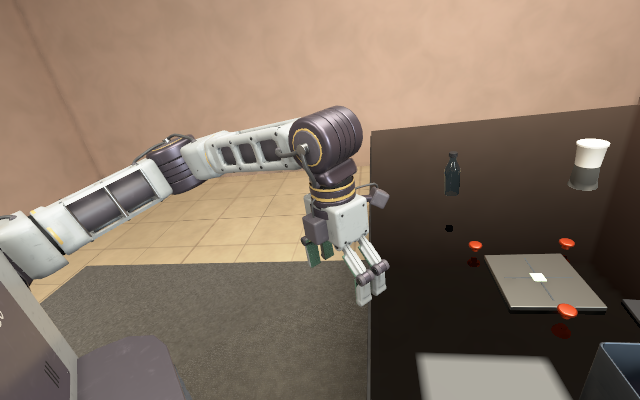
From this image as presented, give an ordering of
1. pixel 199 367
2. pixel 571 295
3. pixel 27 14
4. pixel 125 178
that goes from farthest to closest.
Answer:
pixel 27 14
pixel 199 367
pixel 571 295
pixel 125 178

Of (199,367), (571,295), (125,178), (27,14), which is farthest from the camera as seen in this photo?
(27,14)

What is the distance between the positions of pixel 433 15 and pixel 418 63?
1.388 ft

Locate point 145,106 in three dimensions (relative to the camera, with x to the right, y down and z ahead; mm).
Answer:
(-2113, -1132, 3784)

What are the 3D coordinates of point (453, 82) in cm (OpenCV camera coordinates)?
(135.7, -119.5, 317.6)

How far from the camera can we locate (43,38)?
3.580 metres

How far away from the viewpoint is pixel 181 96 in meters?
3.660

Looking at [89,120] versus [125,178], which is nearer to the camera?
[125,178]

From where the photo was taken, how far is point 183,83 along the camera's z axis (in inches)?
141.16

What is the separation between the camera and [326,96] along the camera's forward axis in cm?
342.1

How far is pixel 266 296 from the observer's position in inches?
76.86

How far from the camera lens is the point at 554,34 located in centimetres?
287.2

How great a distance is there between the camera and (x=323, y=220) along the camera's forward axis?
424 mm

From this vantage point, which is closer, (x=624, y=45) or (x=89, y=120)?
(x=624, y=45)

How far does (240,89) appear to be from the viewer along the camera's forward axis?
352.2 centimetres

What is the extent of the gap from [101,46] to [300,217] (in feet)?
10.009

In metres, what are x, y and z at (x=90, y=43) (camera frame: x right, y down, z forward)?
(-2.592, -1.768, 3.529)

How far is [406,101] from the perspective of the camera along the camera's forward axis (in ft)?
10.910

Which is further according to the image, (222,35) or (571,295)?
(222,35)

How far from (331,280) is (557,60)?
300.7 centimetres

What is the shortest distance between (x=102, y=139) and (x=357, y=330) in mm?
4174

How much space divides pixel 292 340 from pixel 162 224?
82.51 inches

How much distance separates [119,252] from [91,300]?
634 millimetres
